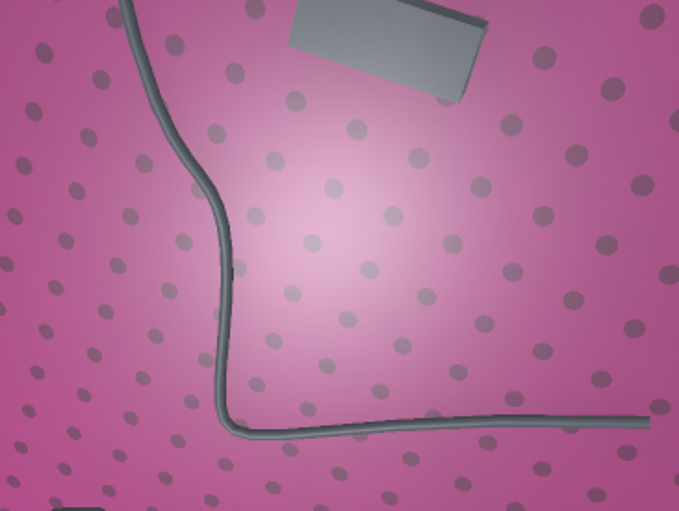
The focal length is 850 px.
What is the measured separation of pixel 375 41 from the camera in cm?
33.1

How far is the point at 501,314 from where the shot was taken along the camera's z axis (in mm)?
383

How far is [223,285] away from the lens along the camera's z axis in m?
0.409

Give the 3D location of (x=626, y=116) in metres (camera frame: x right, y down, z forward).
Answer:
(0.113, -0.054, 0.337)

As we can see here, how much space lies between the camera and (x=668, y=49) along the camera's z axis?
0.323m

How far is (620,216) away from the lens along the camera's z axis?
1.154 ft

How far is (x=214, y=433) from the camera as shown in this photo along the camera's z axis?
0.454m

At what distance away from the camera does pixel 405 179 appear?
0.371 meters

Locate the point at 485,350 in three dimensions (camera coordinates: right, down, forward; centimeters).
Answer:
(6.8, 4.4, 39.2)

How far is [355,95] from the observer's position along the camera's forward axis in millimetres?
363

